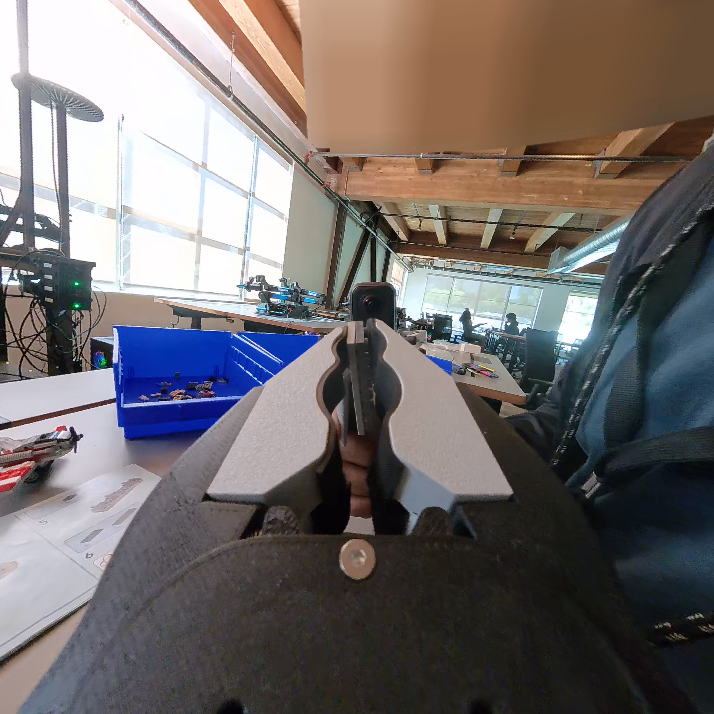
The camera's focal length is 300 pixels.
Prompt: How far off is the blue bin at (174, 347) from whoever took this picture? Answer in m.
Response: about 0.617 m

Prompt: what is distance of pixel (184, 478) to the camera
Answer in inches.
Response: about 2.6 in

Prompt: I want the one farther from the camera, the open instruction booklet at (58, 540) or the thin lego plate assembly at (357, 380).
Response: the open instruction booklet

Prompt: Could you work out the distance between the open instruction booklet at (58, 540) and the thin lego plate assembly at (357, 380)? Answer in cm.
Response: about 28.2 cm

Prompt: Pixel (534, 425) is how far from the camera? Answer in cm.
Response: about 29.7 cm

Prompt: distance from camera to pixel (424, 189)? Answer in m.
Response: about 4.826 m

